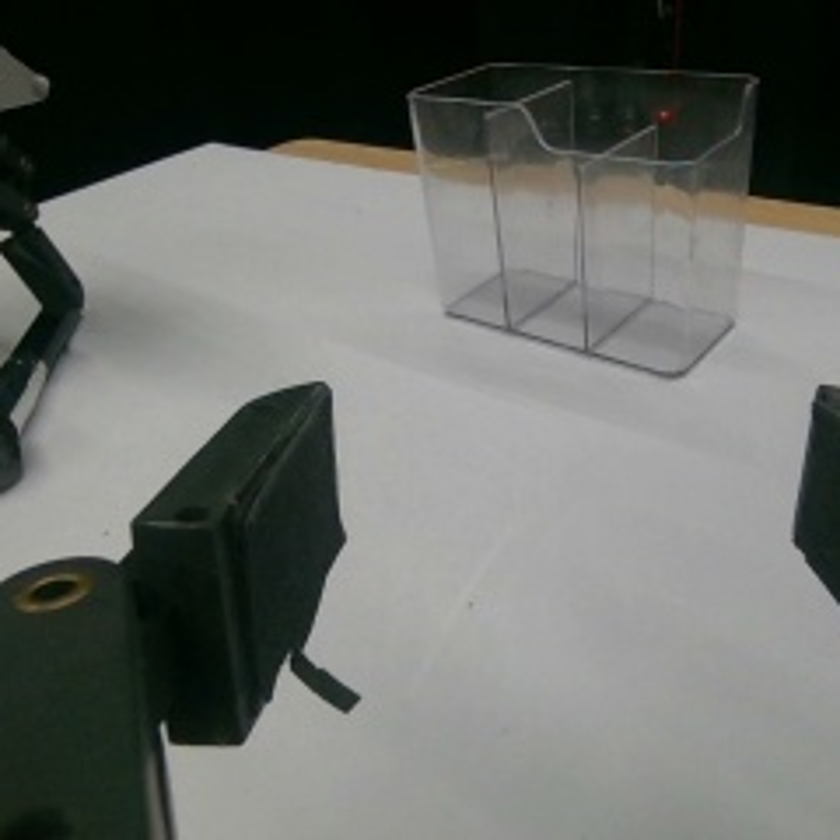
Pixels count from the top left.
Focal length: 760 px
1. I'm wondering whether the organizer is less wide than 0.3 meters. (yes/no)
Yes
